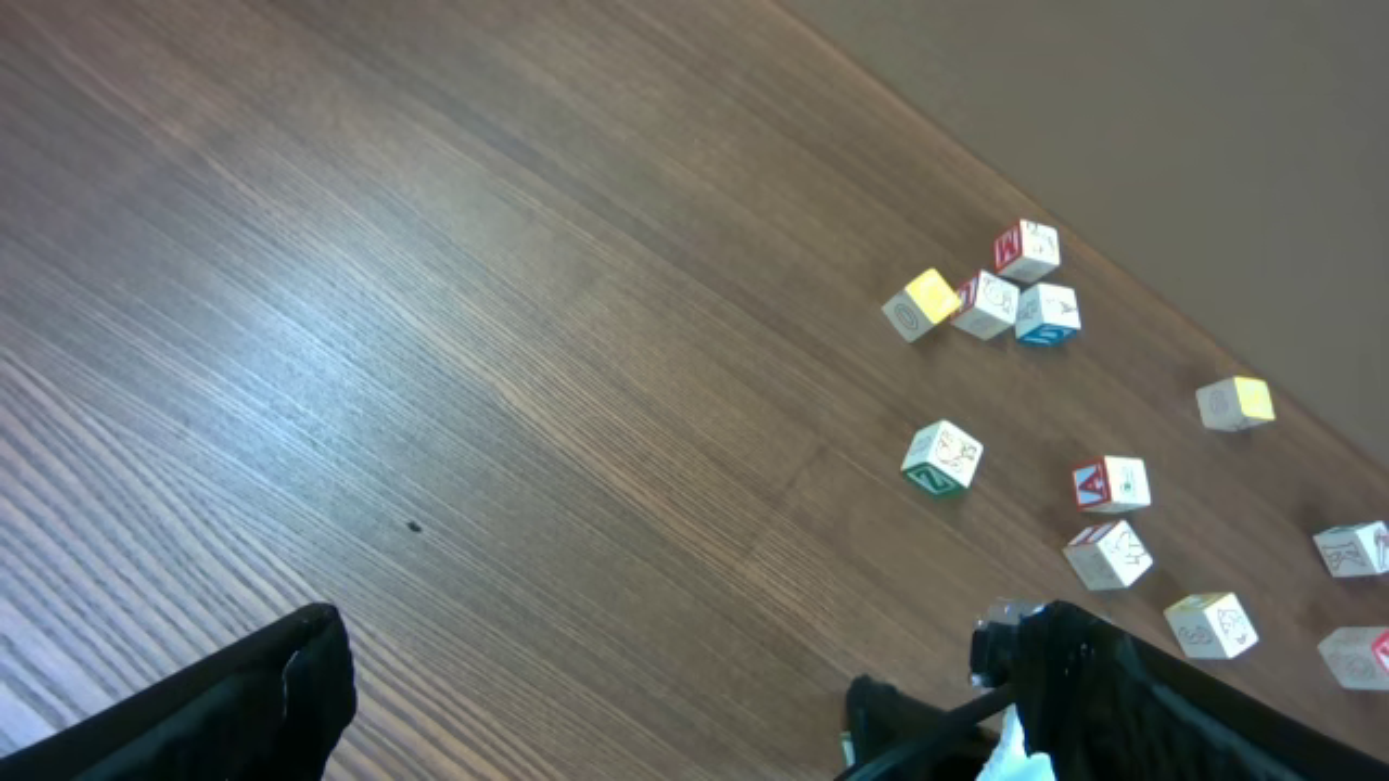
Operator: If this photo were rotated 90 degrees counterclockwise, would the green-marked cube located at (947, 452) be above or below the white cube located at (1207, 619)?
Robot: below
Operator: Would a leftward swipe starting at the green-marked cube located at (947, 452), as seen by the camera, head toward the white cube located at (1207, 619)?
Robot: no
